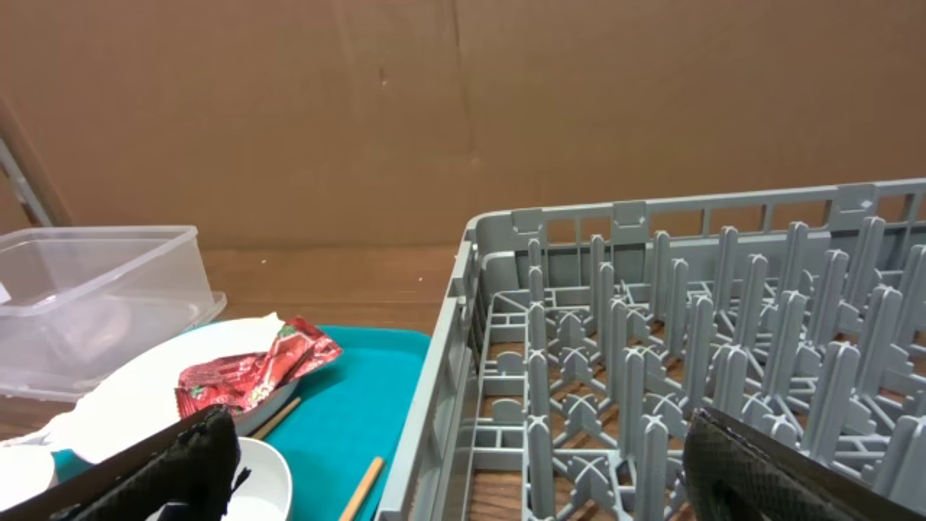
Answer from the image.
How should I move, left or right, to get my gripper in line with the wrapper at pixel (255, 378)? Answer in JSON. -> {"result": "left"}
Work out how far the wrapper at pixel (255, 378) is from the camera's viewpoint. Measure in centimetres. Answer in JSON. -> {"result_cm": 36.2}
